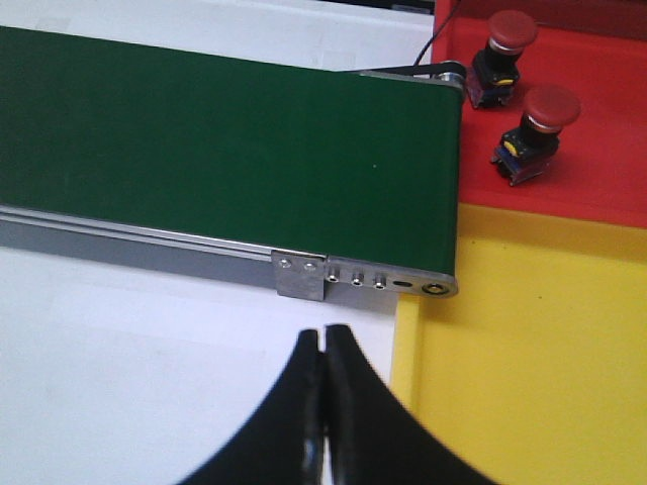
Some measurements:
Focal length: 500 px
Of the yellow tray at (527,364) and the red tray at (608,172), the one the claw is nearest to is the yellow tray.
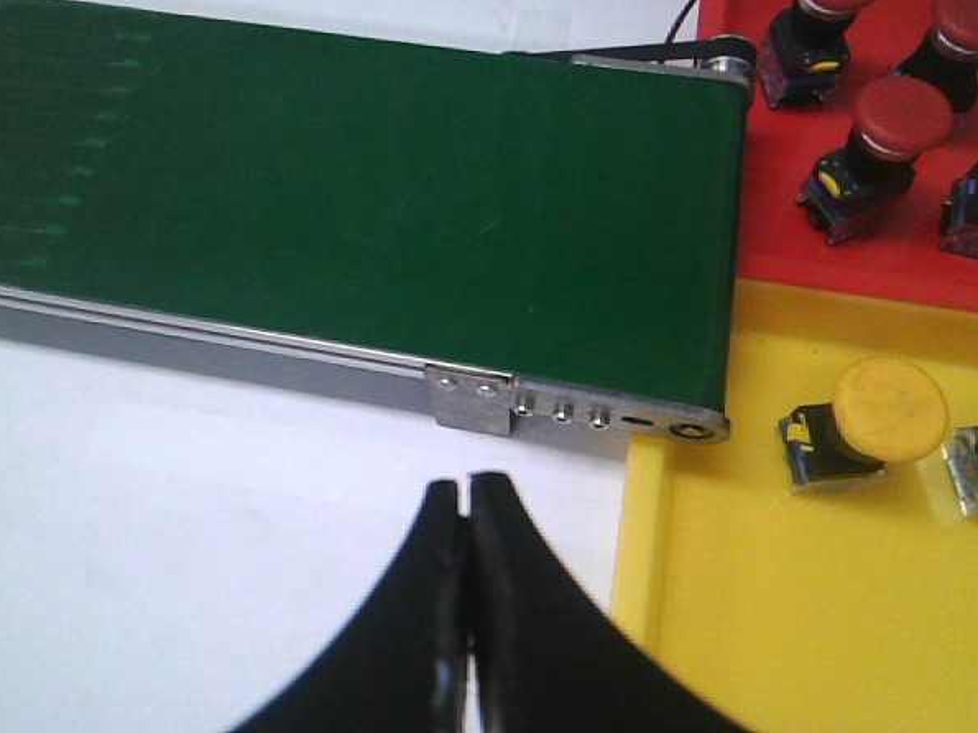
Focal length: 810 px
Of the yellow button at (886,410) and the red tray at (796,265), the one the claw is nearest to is the yellow button.
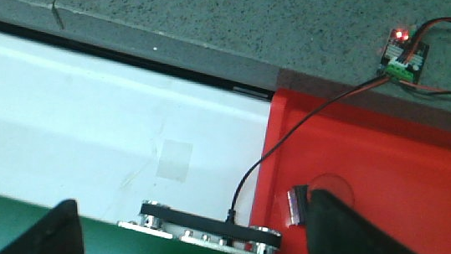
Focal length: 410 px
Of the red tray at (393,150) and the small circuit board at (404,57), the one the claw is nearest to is the small circuit board.
